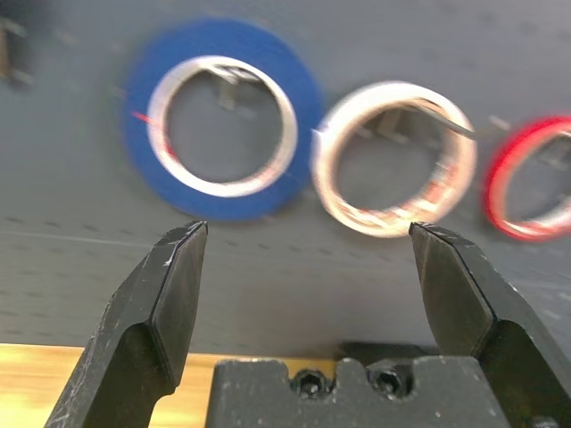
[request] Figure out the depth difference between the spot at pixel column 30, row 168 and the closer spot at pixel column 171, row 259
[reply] About 12.5 cm
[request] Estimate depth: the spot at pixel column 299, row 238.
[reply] About 26.2 cm
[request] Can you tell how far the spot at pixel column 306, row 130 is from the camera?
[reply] About 20.7 cm
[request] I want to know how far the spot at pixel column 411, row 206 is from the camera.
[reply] About 22.7 cm
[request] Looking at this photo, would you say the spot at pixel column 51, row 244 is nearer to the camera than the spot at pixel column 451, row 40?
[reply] No
